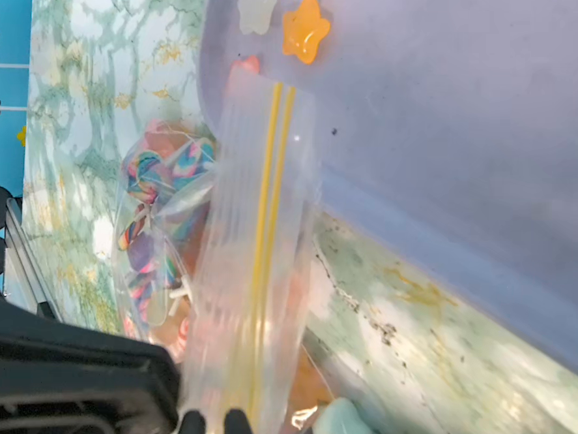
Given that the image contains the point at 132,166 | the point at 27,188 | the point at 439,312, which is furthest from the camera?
the point at 27,188

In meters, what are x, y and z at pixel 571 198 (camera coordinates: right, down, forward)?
(0.065, -0.005, 0.120)

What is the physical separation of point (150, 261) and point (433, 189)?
0.441 ft

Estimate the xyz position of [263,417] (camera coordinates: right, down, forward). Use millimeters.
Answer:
(-11, 71, 173)

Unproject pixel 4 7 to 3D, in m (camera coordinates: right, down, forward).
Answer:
(-0.351, -0.243, 0.467)

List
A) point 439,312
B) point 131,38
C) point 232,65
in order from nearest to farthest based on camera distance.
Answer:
point 439,312, point 232,65, point 131,38

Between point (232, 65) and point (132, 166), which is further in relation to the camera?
point (132, 166)

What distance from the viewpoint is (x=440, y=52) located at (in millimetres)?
135

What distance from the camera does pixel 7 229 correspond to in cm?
57.8

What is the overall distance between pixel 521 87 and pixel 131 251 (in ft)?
0.586

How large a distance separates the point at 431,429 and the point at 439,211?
66 millimetres

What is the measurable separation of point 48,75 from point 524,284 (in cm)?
43.2

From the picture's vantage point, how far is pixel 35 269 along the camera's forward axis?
0.480 metres

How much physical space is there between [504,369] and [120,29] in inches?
10.89

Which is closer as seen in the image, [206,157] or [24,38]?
[206,157]

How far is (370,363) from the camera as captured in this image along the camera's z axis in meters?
0.168

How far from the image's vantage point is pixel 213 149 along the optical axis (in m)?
0.198

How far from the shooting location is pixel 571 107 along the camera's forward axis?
0.118m

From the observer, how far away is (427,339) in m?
0.152

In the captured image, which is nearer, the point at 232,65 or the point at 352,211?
the point at 352,211

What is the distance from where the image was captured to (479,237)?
135 mm

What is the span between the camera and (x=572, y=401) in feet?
0.421

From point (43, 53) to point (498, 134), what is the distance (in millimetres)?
432
